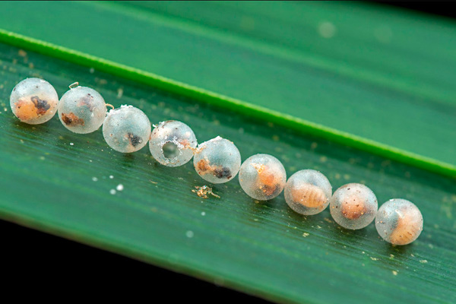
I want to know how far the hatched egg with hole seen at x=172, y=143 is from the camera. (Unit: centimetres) 1.9 cm, roughly.
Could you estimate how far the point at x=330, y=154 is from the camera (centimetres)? Roughly 2.1 cm.
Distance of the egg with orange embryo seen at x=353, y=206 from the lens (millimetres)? Close to 19 mm.
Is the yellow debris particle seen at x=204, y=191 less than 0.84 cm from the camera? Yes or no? No.
